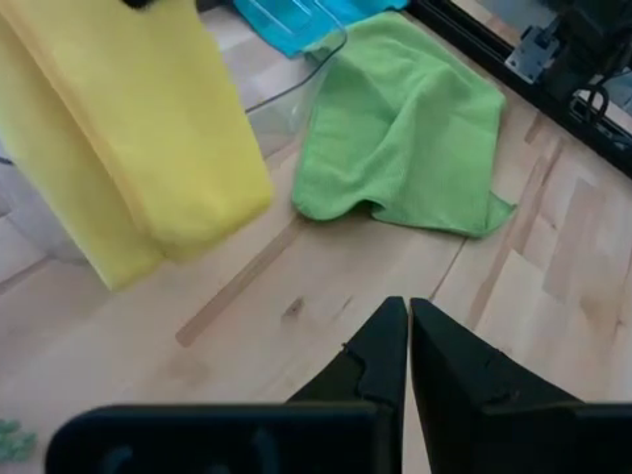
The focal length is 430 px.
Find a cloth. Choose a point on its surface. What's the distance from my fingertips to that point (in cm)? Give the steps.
Where the fingertips would meet: at (408, 315), depth ≈ 11.0 cm
Cloth: at (111, 107), depth ≈ 17.6 cm
Forward = object depth - fingertip depth = 17.6 - 11.0 = 6.6 cm
Right of the fingertips ≈ -11.7 cm
Down from the fingertips ≈ -7.5 cm
Straight-line distance = √(forward² + right² + down²) = √(6.6² + (-11.7)² + (-7.5)²) = 15.4 cm
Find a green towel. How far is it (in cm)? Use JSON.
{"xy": [404, 127], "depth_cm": 41.2}
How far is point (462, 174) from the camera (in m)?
0.446
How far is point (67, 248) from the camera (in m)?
0.270
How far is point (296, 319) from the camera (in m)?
0.303
